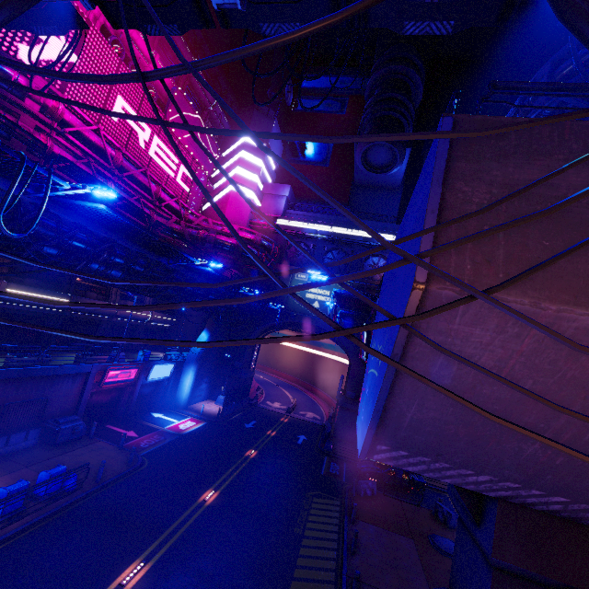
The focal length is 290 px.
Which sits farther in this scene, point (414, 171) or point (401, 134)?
point (414, 171)

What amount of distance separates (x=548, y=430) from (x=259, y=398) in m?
41.8

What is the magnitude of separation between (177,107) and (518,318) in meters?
2.95

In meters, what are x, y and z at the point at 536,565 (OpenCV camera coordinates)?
(4.87, 5.46, 5.94)

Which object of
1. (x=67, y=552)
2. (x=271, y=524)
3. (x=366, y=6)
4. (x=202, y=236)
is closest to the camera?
(x=366, y=6)

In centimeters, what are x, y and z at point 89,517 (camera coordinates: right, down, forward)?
(-928, 1012, 1335)

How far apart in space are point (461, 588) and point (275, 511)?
1215cm

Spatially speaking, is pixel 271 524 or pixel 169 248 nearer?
pixel 169 248

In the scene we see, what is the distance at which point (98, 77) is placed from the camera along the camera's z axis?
2672 mm

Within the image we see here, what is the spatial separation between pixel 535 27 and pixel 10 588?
82020mm

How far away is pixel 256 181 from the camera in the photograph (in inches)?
1690

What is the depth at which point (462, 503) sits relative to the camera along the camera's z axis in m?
7.46

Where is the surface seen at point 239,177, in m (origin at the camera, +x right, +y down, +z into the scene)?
(-7.64, -16.36, 41.06)

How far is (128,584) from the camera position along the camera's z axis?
10.6 metres

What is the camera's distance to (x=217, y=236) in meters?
30.0

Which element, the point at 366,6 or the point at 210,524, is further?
the point at 210,524

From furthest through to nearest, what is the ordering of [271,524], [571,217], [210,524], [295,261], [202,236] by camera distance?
[295,261]
[202,236]
[271,524]
[210,524]
[571,217]

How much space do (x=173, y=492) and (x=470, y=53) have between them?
78.1 m

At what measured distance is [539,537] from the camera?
6008 mm

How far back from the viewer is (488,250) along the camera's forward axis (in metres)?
4.02

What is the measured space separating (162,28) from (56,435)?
2332 cm

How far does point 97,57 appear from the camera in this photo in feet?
70.6

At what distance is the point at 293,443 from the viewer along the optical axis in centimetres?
2886
